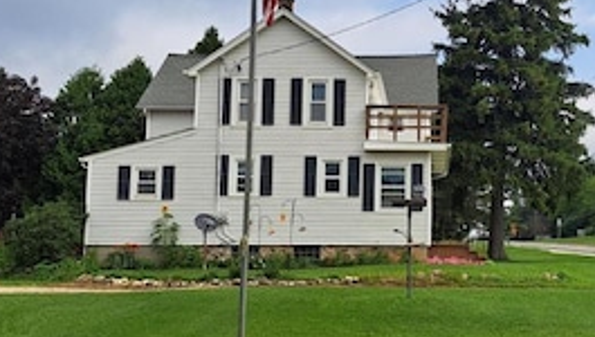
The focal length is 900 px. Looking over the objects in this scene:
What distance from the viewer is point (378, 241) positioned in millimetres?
31647

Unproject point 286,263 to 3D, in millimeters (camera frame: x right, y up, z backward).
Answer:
(-302, -3079, -29596)

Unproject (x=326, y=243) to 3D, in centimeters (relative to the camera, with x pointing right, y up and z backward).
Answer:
(107, -263, -3180)

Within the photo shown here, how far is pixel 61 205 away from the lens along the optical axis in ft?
104

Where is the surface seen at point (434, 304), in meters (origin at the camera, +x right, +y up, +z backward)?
(2.64, -2.61, -17.20)

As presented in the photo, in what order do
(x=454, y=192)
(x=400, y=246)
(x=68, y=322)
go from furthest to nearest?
(x=454, y=192), (x=400, y=246), (x=68, y=322)

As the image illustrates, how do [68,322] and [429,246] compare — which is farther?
[429,246]

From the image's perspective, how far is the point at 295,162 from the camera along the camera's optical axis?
32329mm

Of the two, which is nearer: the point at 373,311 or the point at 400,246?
the point at 373,311

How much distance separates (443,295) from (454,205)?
20.3m

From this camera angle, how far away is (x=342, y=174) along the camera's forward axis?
32.1 metres

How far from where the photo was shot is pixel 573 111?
3606 centimetres

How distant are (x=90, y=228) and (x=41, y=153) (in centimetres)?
1141

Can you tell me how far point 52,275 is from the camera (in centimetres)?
2809

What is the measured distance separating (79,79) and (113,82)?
10.8 feet

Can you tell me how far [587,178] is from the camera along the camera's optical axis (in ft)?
117

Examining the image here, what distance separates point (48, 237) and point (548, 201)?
60.8 ft

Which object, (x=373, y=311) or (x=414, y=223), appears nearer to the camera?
(x=373, y=311)

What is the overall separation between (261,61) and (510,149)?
34.6ft

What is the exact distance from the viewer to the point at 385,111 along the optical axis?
106 ft

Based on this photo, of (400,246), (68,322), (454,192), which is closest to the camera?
(68,322)

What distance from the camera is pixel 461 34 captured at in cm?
3617

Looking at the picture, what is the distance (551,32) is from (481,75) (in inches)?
131
